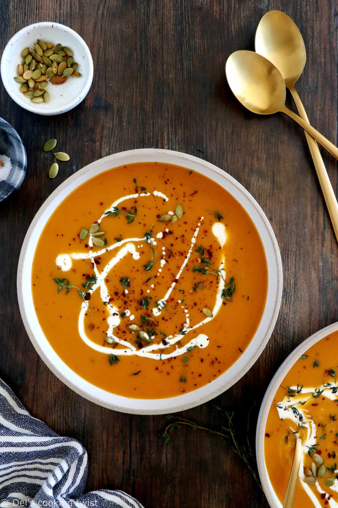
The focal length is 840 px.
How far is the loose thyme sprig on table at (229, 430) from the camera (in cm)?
70.0
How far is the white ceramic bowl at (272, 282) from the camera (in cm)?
67.8
